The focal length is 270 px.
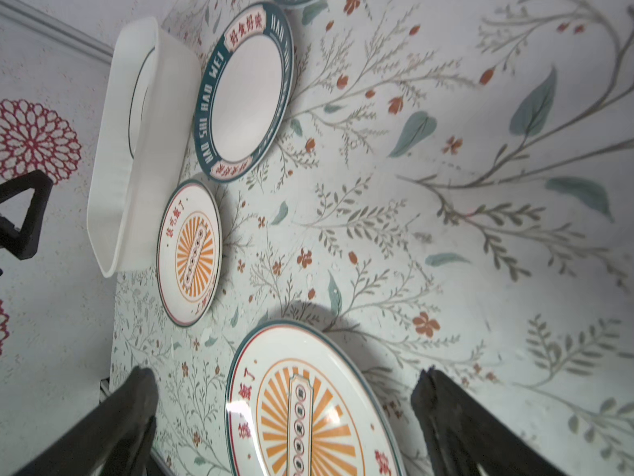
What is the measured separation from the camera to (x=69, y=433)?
61 millimetres

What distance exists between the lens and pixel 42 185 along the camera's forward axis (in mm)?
229

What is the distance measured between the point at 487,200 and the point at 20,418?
2.760ft

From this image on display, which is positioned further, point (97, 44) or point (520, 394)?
point (97, 44)

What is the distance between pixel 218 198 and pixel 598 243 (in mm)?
323

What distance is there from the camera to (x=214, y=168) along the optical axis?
0.32 m

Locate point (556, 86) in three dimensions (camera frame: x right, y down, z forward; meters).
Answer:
(0.117, -0.070, 0.143)

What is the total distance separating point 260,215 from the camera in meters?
0.28

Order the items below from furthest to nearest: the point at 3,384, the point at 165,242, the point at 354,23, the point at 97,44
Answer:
the point at 97,44 > the point at 3,384 > the point at 165,242 > the point at 354,23

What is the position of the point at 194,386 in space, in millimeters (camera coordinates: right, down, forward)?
(-157, 177, 340)

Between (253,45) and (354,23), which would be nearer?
(354,23)

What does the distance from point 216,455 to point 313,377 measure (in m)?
0.18

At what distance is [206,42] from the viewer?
37.8cm

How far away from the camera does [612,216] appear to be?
130 mm

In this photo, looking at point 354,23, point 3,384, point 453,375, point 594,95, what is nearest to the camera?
point 594,95

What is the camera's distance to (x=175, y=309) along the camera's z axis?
1.168ft

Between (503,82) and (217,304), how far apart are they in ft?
1.03

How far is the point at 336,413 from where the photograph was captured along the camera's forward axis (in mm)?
205

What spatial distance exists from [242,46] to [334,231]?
0.801ft

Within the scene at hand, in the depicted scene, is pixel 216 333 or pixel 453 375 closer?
pixel 453 375

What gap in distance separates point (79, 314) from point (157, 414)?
1.155 ft

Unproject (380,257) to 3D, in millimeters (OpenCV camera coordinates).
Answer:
(43, 12, 194)

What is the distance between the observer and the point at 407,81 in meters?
0.19
